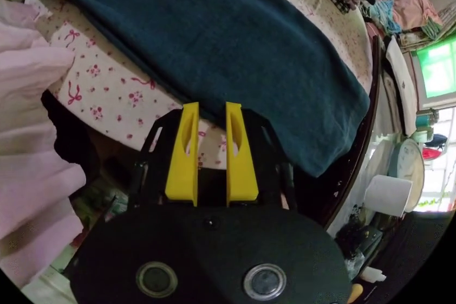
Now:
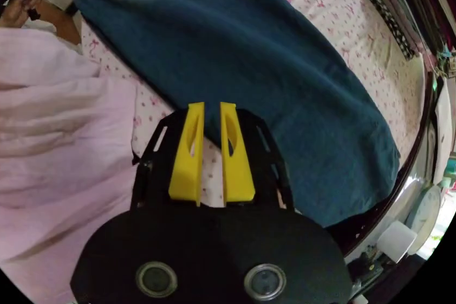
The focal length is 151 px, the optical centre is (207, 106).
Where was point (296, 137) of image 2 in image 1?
[204, 37]
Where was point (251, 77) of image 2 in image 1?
out of view
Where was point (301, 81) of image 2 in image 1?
out of view
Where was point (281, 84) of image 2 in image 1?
out of view
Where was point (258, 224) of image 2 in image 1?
on the gripper
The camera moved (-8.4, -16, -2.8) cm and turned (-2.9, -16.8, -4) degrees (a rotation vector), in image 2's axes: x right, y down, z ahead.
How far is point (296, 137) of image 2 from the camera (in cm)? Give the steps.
In image 1: (204, 37)
Lens distortion: too large to triangulate
Estimated depth ≈ 22.1 cm
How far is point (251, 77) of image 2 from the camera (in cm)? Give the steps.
In image 1: out of view, so can't triangulate
Estimated depth ≈ 22.4 cm
